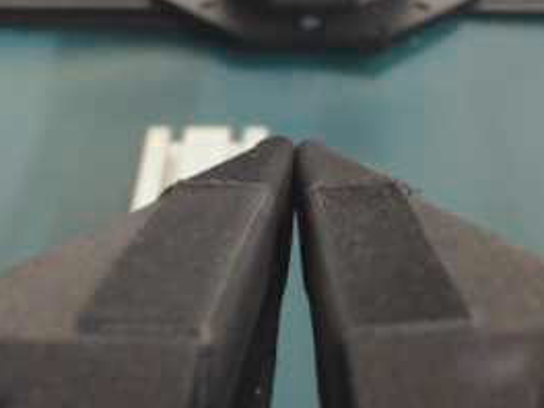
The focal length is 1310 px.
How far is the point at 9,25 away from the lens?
2.693 feet

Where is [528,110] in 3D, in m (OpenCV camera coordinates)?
(0.144, -0.052, 0.730)

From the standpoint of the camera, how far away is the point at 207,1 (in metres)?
0.817

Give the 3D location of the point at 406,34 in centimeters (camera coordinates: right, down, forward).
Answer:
(8.2, -10.3, 79.3)

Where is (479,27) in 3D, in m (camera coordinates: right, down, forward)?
(0.130, -0.110, 0.814)

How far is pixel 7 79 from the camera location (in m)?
0.765

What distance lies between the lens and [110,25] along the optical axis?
2.688ft

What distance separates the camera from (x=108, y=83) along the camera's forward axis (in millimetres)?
759

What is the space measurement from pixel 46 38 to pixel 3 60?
0.035m

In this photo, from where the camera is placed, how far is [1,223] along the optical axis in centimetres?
15.2

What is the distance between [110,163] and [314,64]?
15.1cm

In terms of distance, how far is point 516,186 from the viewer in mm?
668

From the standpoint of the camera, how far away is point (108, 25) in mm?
819

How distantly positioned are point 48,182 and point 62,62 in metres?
0.128

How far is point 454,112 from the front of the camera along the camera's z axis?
0.730 meters
